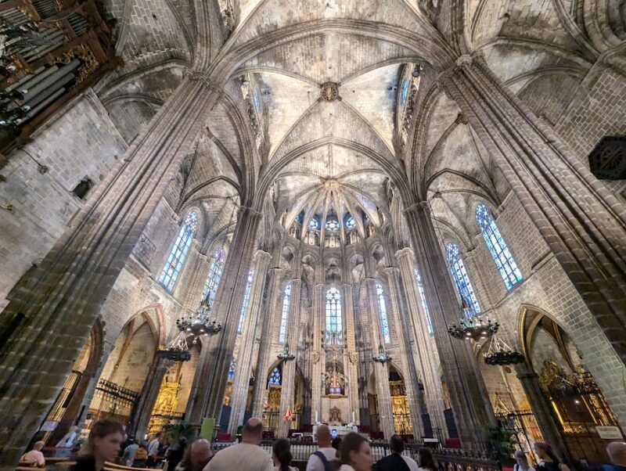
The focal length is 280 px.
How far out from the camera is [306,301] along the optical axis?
25406mm

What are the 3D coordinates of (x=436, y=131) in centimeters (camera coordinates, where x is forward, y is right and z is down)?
(1472, 637, -540)

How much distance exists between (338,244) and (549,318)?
15.6m

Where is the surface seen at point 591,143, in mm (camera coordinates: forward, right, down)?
(9727, 9534, -3142)

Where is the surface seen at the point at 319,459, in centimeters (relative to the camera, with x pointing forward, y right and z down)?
(278, 6, 219)

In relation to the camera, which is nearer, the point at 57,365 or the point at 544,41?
the point at 57,365

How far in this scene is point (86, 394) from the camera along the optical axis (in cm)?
1098

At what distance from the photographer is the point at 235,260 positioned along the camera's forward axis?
1280 cm

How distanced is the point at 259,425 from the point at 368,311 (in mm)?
20689

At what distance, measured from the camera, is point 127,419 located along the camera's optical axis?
13375mm

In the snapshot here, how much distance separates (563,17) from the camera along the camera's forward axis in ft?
32.7

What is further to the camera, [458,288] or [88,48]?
[458,288]

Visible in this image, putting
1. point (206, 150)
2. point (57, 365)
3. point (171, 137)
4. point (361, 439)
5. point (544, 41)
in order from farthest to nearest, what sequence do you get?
point (206, 150) → point (544, 41) → point (171, 137) → point (57, 365) → point (361, 439)

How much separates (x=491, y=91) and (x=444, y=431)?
46.3 ft

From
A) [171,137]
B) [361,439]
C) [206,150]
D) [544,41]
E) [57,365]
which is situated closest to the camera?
[361,439]

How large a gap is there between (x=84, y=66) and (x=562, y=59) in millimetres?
16852

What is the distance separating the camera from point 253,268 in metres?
19.0

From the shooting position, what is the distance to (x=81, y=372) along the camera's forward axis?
11.3m

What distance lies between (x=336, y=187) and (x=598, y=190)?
664 inches

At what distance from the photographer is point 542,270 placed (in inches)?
454

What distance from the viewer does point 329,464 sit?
264 cm

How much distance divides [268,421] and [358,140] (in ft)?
63.4

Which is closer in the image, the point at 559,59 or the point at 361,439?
the point at 361,439
